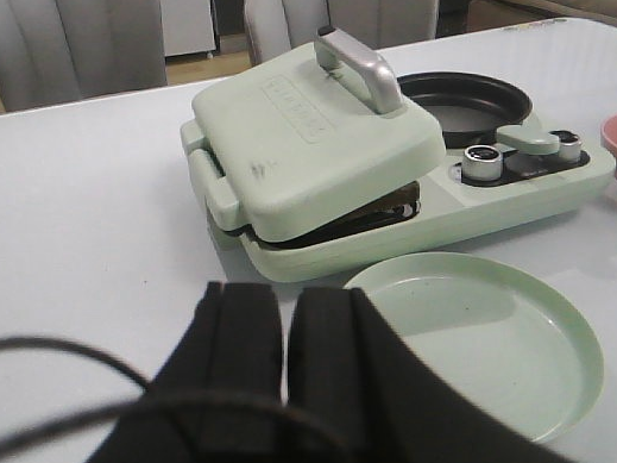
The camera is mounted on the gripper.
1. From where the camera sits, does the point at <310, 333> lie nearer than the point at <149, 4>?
yes
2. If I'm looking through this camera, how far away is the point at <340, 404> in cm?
9 cm
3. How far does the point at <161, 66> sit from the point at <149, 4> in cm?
18 cm
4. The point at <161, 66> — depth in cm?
168 cm
